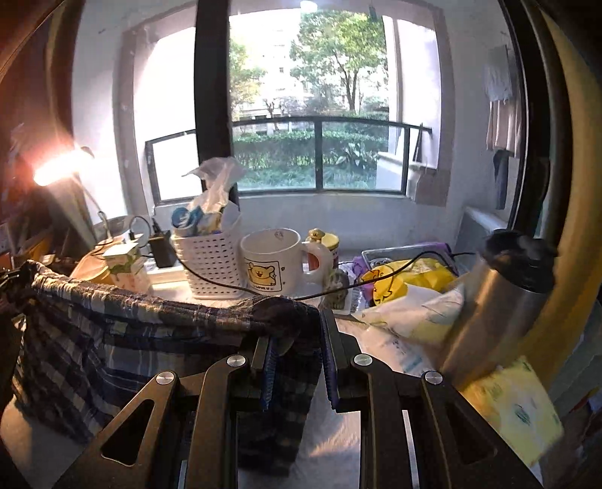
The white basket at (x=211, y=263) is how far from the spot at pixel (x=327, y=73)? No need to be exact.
Best guess: 2261 mm.
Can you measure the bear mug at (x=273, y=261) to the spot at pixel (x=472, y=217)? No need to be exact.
Roughly 1963 mm in a straight line.
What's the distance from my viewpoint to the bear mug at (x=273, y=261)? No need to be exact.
331 mm or so.
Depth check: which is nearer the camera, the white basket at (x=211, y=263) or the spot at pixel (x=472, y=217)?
It looks like the white basket at (x=211, y=263) is nearer.
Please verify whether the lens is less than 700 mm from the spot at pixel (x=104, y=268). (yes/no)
Yes
